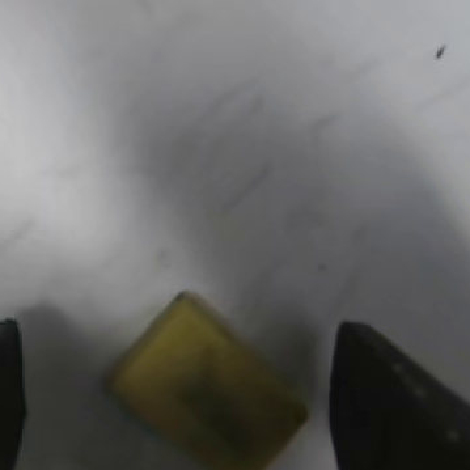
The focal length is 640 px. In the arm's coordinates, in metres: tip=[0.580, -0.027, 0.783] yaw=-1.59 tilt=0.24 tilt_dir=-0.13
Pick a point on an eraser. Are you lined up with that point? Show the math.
Eraser: pixel (207, 390)
Spot straight below the gripper: (176, 386)
Offset right in the picture ≈ 0.005 m
Offset up in the picture ≈ -0.001 m
Picture right, in the arm's axes = (cos(yaw), sin(yaw)) = (cos(-1.59), sin(-1.59)) = (-0.019, -1.000)
Picture up, in the arm's axes = (-sin(yaw), cos(yaw)) = (1.000, -0.019)
Move = offset right × picture right + offset up × picture up = 0.005 × (-0.019, -1.000) + (-0.001) × (1.000, -0.019) = (-0.001, -0.005) m
New position = tip + move = (0.580, -0.027) + (-0.001, -0.005) = (0.579, -0.032) m
Length of the move = √((-0.001)² + (-0.005)²) = 0.005 m
Lined up (within 0.02 m)? 0.005 < 0.02, so yes
